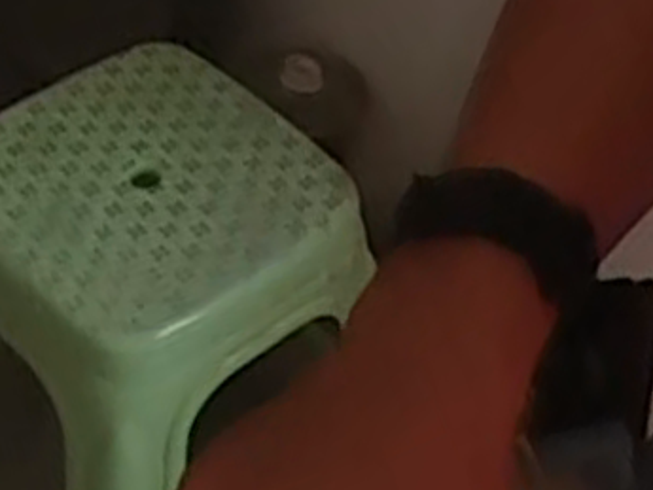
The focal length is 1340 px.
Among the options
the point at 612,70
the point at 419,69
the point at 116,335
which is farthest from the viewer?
the point at 419,69

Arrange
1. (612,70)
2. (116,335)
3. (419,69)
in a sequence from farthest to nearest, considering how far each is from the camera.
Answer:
(419,69) > (116,335) > (612,70)

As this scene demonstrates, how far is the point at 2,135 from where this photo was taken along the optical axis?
3.385 feet

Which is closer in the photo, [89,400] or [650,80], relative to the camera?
[650,80]

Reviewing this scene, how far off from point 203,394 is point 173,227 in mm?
132

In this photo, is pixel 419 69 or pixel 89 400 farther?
pixel 419 69

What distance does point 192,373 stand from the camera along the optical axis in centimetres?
100.7

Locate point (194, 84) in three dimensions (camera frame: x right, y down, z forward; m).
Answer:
(-0.109, -0.132, 1.098)

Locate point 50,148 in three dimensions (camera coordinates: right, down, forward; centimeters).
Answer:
(-21.6, -7.5, 103.7)

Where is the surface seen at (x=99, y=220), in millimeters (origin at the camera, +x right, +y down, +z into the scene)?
(-172, -19, 1007)

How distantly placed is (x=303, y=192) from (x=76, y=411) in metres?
0.246

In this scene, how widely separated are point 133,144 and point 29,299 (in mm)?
161

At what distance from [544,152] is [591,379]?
74mm

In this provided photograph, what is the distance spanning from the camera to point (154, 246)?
1001 millimetres

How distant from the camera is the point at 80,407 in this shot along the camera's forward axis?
96.2 cm

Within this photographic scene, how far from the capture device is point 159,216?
1.017 meters

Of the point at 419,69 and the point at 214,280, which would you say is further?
the point at 419,69

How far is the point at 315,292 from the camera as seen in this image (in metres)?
1.058

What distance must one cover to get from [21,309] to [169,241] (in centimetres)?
12.3

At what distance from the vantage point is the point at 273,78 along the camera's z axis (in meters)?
1.414

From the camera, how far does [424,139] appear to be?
1453 millimetres

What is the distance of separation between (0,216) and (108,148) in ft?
0.341

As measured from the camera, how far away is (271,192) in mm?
1048
